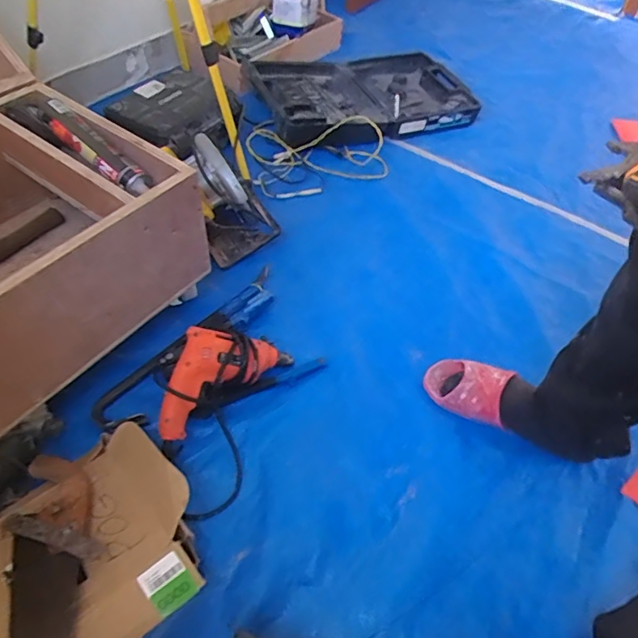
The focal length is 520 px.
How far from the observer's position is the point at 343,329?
100.7 cm

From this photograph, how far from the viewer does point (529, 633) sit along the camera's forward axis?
70.6 cm

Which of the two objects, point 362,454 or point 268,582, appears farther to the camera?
point 362,454

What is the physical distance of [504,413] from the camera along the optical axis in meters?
0.859

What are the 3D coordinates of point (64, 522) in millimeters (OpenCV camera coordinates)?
(-321, 257, 660)

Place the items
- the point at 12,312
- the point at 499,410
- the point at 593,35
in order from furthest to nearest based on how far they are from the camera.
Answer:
the point at 593,35, the point at 499,410, the point at 12,312

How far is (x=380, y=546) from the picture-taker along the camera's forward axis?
762mm

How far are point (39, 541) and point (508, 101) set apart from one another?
1.520m

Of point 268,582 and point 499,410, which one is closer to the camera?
point 268,582

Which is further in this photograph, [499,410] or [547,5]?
[547,5]

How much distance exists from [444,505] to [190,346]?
1.506 feet

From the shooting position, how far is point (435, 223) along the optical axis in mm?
1200

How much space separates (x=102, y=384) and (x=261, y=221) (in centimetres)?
43.9

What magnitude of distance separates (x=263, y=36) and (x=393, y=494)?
4.430ft

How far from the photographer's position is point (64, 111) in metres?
0.825

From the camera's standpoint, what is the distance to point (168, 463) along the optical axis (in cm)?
69.2

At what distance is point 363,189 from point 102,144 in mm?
631

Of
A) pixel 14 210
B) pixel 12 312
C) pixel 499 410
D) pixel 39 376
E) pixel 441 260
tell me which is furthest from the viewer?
pixel 441 260

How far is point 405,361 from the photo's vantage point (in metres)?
0.974

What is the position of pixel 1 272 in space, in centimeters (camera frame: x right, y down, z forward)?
(-54.6, -8.0, 89.9)

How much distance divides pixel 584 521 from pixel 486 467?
0.162 m

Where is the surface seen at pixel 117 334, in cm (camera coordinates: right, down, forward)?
(-31.5, 2.5, 82.0)

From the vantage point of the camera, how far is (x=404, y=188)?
49.77 inches
